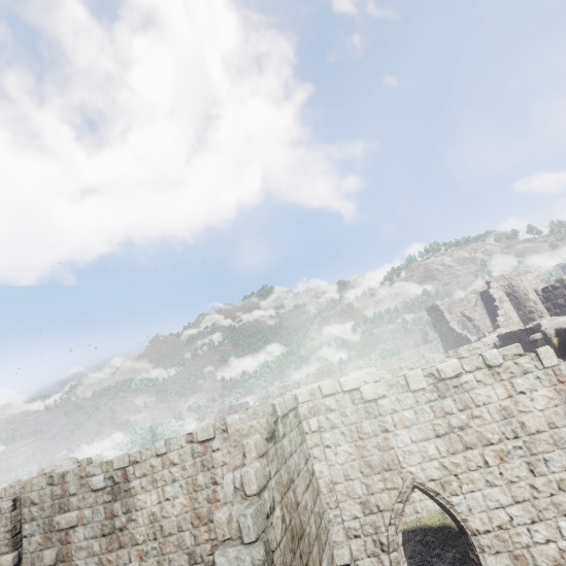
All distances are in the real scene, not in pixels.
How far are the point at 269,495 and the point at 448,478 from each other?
5.09m

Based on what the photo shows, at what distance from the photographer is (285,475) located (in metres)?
6.45

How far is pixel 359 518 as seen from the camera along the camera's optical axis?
8.28 m

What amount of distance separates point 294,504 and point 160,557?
5.74 meters

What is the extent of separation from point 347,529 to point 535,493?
4.41 metres

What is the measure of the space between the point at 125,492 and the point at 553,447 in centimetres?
1155

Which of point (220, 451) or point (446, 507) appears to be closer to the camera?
point (446, 507)

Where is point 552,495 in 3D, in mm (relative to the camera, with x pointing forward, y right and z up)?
(7568, 6067, -4826)

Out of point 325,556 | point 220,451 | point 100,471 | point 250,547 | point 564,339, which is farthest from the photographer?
point 564,339

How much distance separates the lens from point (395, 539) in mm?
7970

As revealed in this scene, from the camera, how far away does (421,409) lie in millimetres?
8624

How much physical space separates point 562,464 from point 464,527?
266cm

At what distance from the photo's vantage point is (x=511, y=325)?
24.1m

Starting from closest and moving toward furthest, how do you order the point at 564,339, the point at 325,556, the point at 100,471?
the point at 325,556 → the point at 100,471 → the point at 564,339

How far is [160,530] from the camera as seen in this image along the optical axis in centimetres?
942

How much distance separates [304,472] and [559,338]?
34.3 feet

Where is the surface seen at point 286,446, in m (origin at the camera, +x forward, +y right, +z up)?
(7.09, 0.06, -3.54)

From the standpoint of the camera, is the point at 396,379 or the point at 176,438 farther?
the point at 176,438

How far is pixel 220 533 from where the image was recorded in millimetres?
4884

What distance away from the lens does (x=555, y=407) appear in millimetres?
7949

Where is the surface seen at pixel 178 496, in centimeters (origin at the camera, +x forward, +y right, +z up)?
(954, -303, -622)

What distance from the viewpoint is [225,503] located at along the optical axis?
5258mm

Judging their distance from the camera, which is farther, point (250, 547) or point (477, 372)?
point (477, 372)
